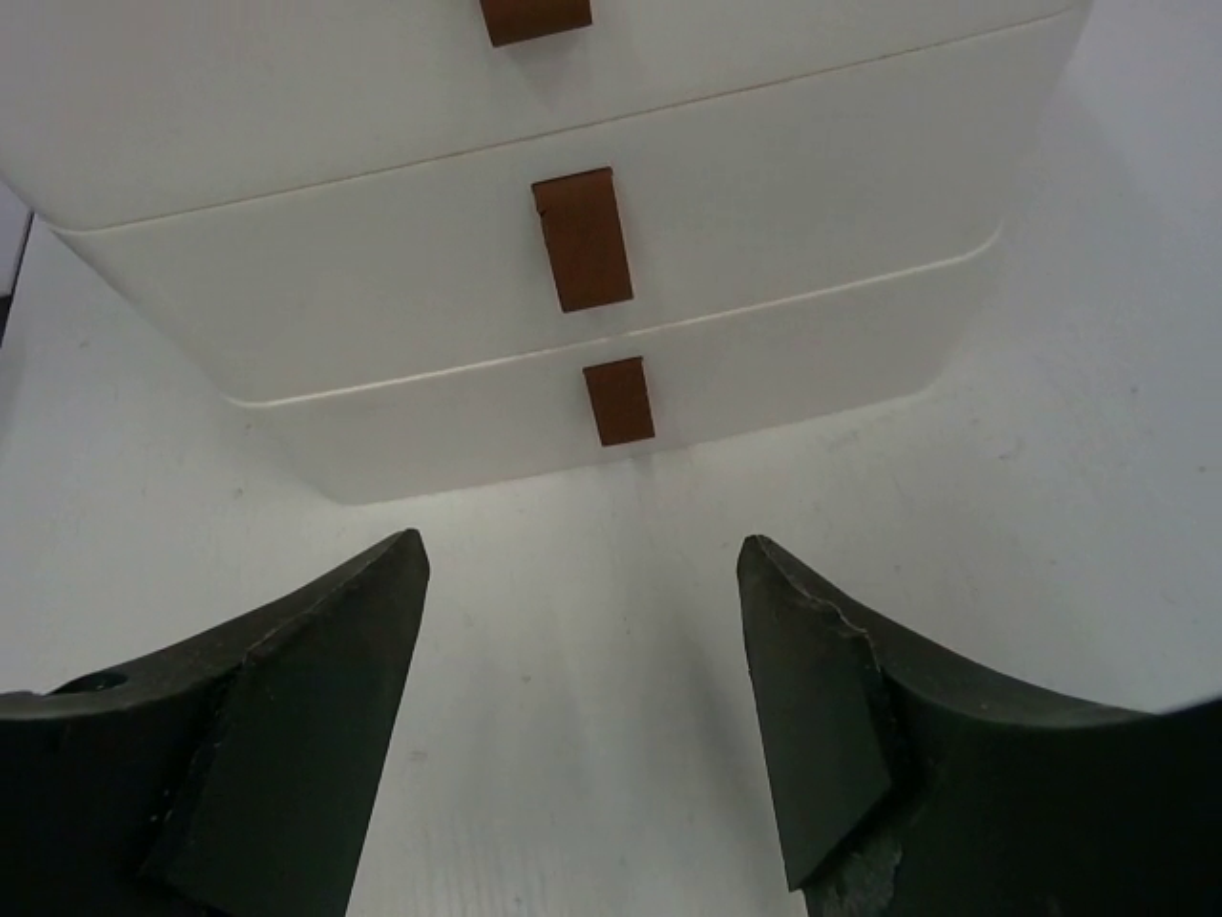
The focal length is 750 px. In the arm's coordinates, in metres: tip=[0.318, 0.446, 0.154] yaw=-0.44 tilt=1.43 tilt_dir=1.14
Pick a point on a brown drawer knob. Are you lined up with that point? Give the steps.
Brown drawer knob: pixel (579, 211)
Spot straight below the gripper: (633, 708)
Offset right in the image ≈ -0.001 m
Offset up in the image ≈ 0.088 m
Image right, in the arm's axes = (cos(yaw), sin(yaw)) = (cos(-0.44), sin(-0.44)) = (0.905, -0.426)
Image up, in the arm's axes = (-sin(yaw), cos(yaw)) = (0.426, 0.905)
Move = offset right * image right + offset up * image up = -0.001 * (0.905, -0.426) + 0.088 * (0.426, 0.905) = (0.037, 0.080) m
New position = tip + move = (0.318, 0.446) + (0.037, 0.080) = (0.355, 0.526) m
Length of the move = sqrt(0.037^2 + 0.080^2) = 0.088 m
Lined up (within 0.02 m)? 0.088 >= 0.02, so no
